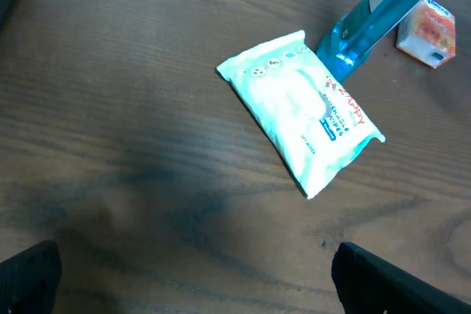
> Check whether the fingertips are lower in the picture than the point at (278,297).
nope
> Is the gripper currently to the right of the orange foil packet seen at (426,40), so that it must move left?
nope
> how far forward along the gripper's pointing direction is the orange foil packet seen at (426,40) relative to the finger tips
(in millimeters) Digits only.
250
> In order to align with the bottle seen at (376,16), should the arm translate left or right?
right
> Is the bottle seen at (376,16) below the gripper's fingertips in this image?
nope
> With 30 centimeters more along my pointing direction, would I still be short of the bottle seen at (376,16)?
nope
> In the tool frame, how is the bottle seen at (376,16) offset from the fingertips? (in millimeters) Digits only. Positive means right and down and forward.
[139, -75, 170]
